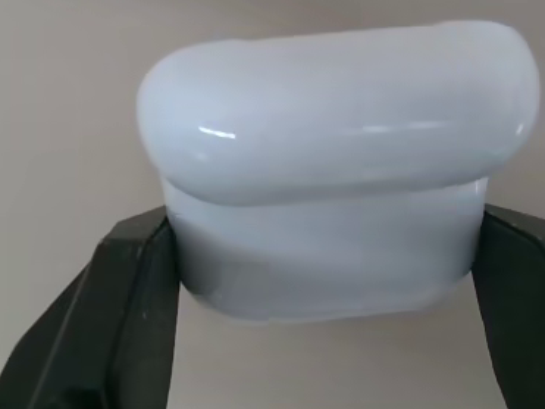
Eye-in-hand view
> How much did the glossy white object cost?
Can't tell from the photo
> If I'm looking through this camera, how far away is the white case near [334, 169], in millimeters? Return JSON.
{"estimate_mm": 72}
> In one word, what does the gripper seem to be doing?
Holding
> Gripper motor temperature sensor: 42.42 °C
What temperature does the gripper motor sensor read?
42.42 °C
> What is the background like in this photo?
A plain beige-grey surface
